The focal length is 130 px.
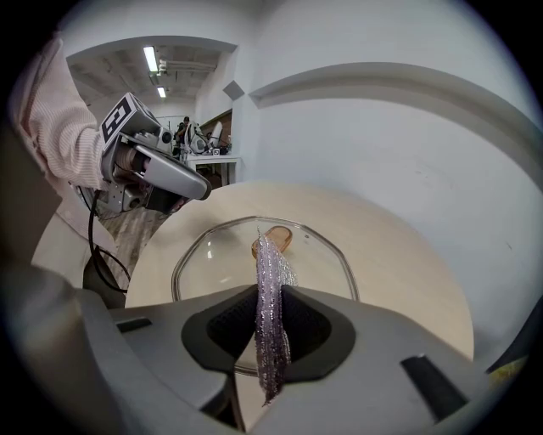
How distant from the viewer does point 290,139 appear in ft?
3.319

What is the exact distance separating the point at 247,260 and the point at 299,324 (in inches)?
6.32

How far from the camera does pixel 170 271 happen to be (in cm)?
16.7

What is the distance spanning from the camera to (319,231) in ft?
1.075

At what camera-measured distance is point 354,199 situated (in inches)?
25.26

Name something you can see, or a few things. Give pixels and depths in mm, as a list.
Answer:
- cloth (269,259): 110 mm

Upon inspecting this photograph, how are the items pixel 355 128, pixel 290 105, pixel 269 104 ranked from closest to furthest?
pixel 355 128, pixel 290 105, pixel 269 104

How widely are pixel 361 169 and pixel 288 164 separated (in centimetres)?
63.8

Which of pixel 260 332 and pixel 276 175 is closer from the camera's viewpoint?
pixel 260 332

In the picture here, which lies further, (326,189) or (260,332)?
(326,189)

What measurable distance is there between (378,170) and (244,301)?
0.860 meters

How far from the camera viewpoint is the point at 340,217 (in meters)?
0.415

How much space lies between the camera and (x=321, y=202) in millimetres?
509

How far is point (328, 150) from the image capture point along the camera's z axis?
78.0cm

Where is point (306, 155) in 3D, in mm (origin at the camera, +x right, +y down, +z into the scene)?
(264, -496, 935)

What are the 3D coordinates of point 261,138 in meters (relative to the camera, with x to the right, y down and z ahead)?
(-0.133, -0.906, 1.311)

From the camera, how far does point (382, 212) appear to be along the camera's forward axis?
54.9cm

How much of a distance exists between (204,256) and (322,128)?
100.5 cm
